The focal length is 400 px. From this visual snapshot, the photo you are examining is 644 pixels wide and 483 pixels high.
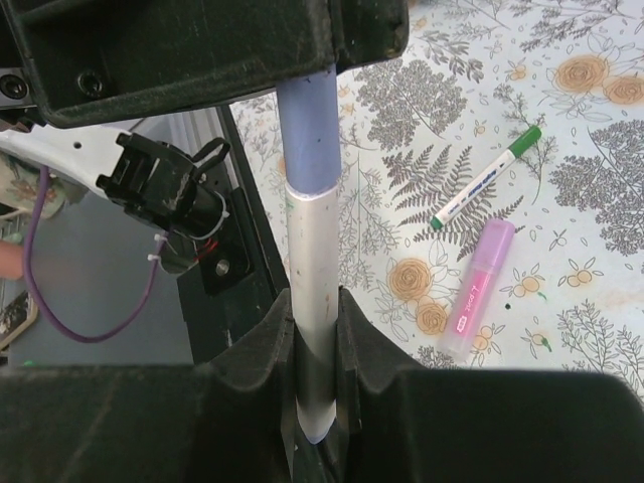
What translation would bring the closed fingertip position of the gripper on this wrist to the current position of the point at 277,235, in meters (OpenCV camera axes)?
(-0.050, -0.030, 0.302)

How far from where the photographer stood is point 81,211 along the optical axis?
696 mm

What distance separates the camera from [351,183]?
426 mm

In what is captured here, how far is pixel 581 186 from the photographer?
315mm

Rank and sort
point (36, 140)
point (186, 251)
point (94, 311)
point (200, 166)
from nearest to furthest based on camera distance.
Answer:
point (36, 140) < point (200, 166) < point (186, 251) < point (94, 311)

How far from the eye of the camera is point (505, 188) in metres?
0.344

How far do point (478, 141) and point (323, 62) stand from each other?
35.2cm

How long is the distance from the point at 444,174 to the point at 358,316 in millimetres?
300

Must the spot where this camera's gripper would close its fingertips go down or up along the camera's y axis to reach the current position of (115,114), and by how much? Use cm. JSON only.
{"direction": "up", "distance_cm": 4.8}

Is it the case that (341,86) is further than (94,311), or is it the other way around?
(94,311)

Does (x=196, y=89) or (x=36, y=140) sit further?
(x=36, y=140)

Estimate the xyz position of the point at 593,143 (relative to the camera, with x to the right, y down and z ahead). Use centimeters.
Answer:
(22.3, -8.4, 32.2)

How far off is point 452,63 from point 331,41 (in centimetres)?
41.5

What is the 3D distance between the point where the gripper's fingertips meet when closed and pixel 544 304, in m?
0.229

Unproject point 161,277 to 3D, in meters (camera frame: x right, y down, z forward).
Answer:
(-0.215, 0.042, 0.528)

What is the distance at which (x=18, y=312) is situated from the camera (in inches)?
25.95

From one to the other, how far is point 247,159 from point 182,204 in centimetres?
12.6

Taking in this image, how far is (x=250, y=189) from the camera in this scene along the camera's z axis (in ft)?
1.643

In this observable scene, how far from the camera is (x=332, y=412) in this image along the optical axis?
0.122 metres

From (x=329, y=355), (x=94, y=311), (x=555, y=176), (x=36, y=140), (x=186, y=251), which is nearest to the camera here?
(x=329, y=355)

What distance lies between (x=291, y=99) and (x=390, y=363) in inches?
2.17

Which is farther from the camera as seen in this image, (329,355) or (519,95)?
(519,95)

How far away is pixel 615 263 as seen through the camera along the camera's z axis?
0.287m

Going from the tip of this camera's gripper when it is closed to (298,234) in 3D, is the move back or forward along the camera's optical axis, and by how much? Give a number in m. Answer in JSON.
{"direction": "back", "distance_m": 0.056}

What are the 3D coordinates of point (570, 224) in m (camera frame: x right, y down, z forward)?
(0.196, -0.017, 0.310)

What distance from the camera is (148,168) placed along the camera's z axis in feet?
1.289

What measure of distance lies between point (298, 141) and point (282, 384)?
48 mm
